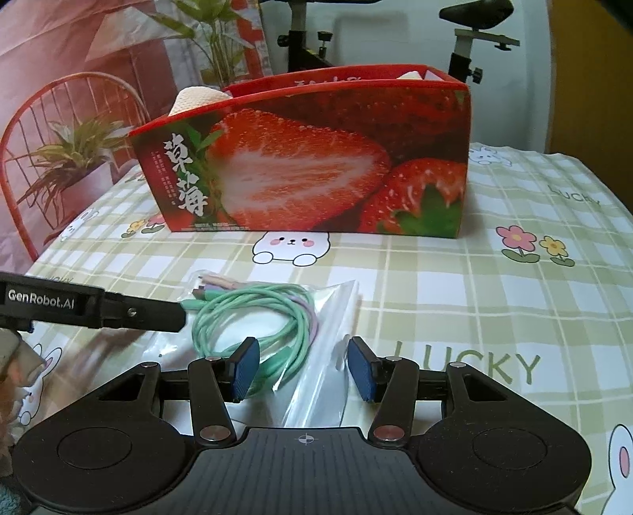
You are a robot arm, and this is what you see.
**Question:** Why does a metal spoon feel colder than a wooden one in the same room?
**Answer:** Metal conducts heat away from your hand faster than wood does.

**Question:** How far away from the viewer does the tablecloth at <514, 317> sit? Use centimetres. A rough figure will do. Don't use digits.
**Answer:** Sixteen centimetres

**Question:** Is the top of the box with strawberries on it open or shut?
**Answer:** Open

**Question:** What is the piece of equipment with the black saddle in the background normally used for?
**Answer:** It is normally used for sitting on and pedalling to exercise indoors.

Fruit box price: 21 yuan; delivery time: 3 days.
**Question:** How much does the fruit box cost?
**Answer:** The fruit box costs 21 yuan.

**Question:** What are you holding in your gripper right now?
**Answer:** Nothing

